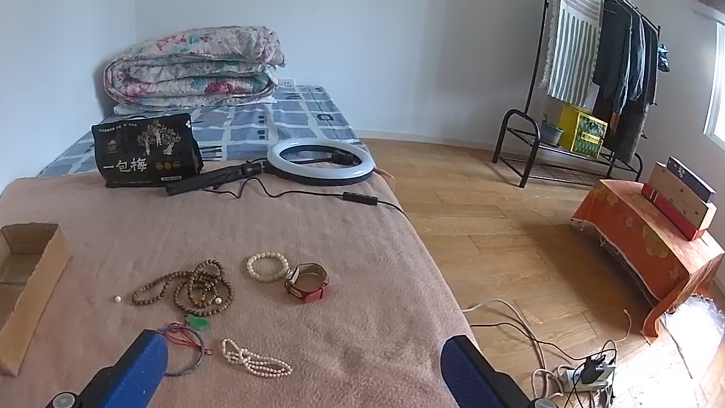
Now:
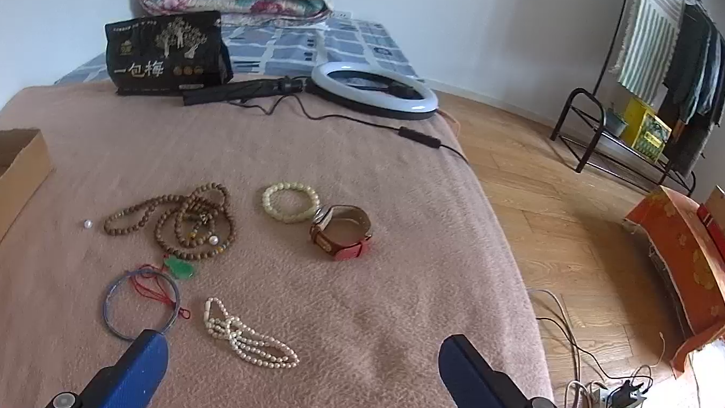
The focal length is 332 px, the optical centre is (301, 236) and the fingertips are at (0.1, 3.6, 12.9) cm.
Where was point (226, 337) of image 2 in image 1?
[241, 362]
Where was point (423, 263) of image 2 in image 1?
[368, 295]
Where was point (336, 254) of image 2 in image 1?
[305, 298]
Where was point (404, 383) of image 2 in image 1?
[365, 374]
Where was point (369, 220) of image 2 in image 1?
[325, 271]
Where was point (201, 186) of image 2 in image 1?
[200, 263]
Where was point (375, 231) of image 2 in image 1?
[331, 279]
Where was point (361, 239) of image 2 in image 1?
[321, 285]
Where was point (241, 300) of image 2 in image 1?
[245, 338]
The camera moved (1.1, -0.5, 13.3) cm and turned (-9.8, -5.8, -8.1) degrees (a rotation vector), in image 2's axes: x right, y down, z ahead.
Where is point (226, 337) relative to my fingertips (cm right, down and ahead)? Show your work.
Match in image 1: (241, 362)
Lens distortion: too large to triangulate
Depth by eye ≈ 23.7 cm
Right of the camera ≈ -5.6 cm
Down from the camera ≈ 7.6 cm
From the fingertips = (right, down, depth) − fingertips = (-5.6, 7.6, 23.7) − (0.1, 3.6, 12.9) = (-5.7, 4.0, 10.8) cm
Would the fingertips close on that exact spot? no
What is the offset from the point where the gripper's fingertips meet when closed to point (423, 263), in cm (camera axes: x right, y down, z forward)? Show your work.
Match in image 1: (368, 295)
Lens distortion: too large to triangulate
Depth by eye ≈ 30.8 cm
Right of the camera ≈ 12.0 cm
Down from the camera ≈ 2.7 cm
From the fingertips = (right, down, depth) − fingertips = (12.0, 2.7, 30.8) − (0.1, 3.6, 12.9) = (11.9, -0.9, 17.9) cm
Would the fingertips close on that exact spot? no
